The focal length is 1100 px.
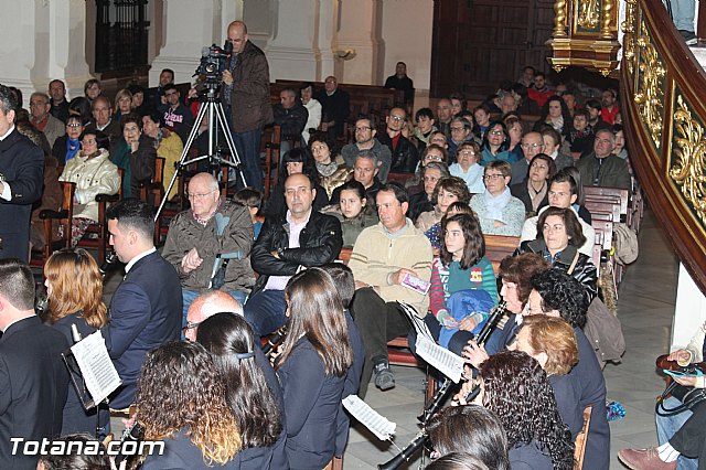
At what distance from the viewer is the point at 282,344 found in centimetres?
477

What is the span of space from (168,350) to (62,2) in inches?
440

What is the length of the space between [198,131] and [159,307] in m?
6.30

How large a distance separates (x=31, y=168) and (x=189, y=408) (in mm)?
3369

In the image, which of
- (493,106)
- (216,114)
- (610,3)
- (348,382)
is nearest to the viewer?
(348,382)

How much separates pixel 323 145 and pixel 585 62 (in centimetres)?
268

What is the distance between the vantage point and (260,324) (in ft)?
22.5

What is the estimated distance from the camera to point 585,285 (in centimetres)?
642

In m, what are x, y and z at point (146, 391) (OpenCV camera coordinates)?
(-0.64, 0.49, 3.42)

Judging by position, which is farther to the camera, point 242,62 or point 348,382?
point 242,62

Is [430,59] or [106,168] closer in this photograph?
[106,168]

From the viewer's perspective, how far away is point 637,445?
6.46 metres

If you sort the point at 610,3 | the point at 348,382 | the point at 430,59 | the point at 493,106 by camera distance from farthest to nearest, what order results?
1. the point at 430,59
2. the point at 493,106
3. the point at 610,3
4. the point at 348,382

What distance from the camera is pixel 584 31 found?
28.5 ft

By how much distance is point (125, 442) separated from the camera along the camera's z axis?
3.54 metres

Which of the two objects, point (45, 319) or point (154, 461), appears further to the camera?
point (45, 319)

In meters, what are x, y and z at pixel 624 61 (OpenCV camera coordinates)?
(1.85, -1.18, 7.48)

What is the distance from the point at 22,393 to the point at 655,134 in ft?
12.3

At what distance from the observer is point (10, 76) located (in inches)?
532

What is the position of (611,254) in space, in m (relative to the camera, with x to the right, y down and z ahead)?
(2.07, 0.15, 8.78)

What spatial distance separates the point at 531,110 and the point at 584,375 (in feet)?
49.4

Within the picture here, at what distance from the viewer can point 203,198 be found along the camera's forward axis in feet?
23.5

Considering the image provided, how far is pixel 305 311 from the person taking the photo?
4570 mm
